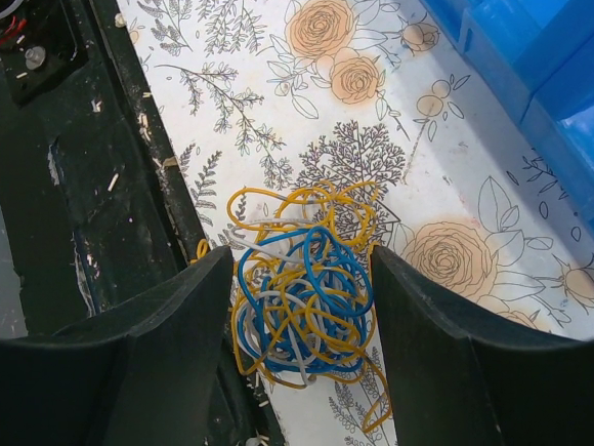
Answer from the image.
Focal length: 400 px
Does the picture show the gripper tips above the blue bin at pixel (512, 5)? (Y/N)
N.
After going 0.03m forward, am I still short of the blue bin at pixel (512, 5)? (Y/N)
Y.
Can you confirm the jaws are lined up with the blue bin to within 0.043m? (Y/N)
N.
